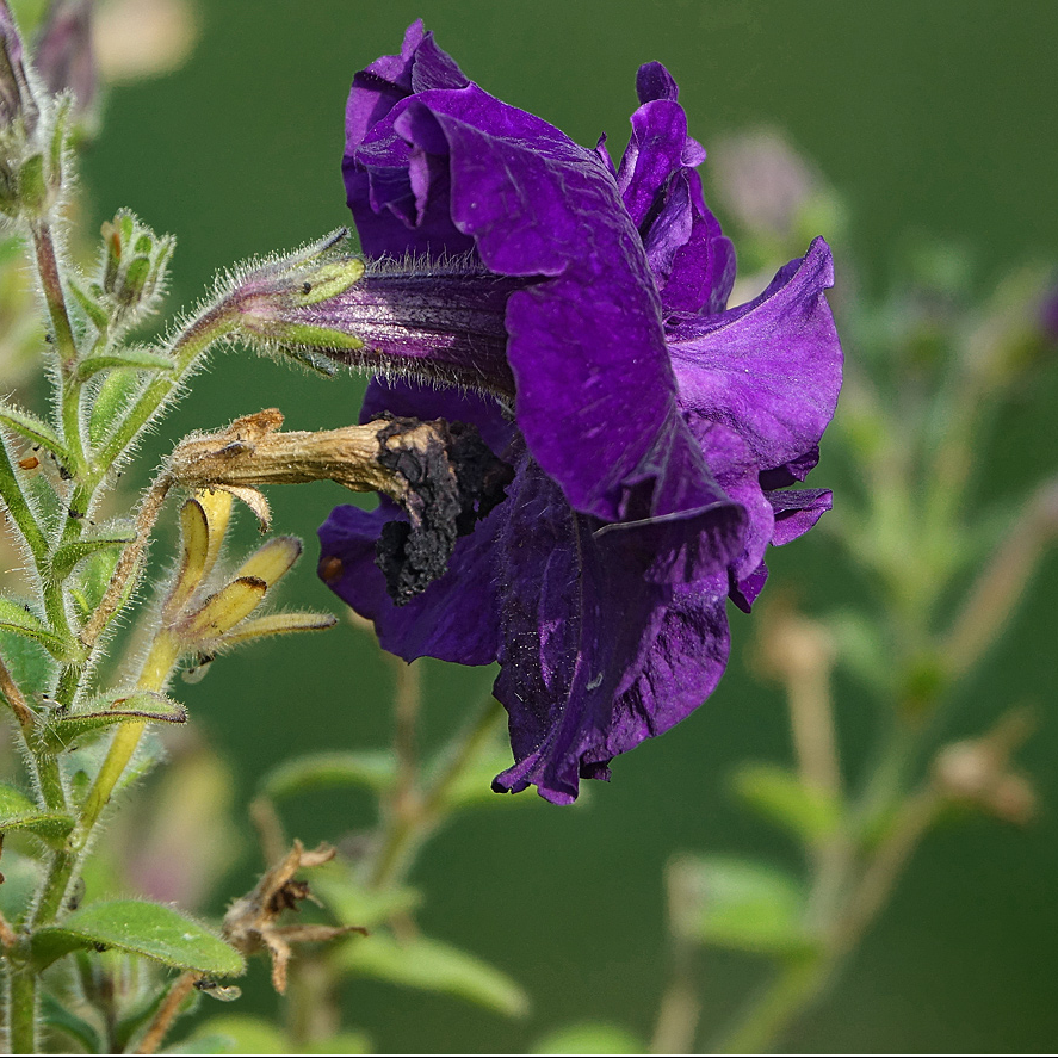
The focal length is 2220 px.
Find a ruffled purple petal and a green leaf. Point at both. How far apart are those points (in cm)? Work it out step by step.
Ruffled purple petal: at (580, 325), depth ≈ 18.2 cm
Green leaf: at (138, 936), depth ≈ 18.0 cm
Difference in the image plane ≈ 6.1 cm
Depth difference = 18.2 - 18.0 = 0.2 cm
Straight-line distance = √(difference in the image plane² + depth difference²) = √(6.1² + 0.2²) = 6.1 cm
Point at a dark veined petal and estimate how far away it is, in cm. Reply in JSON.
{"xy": [391, 156], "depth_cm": 19.6}
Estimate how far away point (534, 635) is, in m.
0.19
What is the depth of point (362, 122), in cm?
20.2
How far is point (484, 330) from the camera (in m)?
0.19
